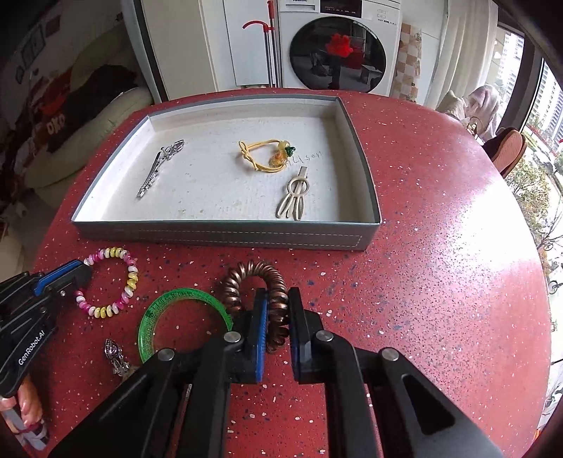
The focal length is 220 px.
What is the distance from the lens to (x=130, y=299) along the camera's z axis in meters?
0.149

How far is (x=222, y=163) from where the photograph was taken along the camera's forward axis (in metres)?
0.217

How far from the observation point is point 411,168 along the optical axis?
20.9cm

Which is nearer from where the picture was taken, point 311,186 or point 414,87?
point 311,186

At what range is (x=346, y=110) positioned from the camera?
20.9 centimetres

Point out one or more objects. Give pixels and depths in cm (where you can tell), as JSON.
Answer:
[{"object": "small silver clip", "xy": [114, 354], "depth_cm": 11.8}, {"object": "green glitter bangle", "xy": [169, 299]}, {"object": "pale loop-shaped clip", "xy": [294, 201], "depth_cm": 18.0}, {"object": "brown spiral hair tie", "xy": [253, 278]}]

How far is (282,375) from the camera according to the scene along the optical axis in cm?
11.9

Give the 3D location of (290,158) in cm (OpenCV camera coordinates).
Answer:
(1.5, -8.5, 21.2)

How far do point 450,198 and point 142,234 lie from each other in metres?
0.315

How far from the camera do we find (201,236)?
15.6 centimetres

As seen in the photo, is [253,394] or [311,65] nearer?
[253,394]

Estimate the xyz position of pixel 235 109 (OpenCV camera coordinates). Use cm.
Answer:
(-5.5, -18.3, 26.0)

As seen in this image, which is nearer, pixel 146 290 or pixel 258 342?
pixel 258 342

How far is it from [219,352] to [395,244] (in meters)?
0.157

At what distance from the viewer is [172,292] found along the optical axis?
0.452 ft

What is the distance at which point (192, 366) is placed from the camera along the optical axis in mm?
62

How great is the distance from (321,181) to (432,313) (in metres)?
0.151

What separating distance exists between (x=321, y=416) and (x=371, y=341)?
0.202 feet
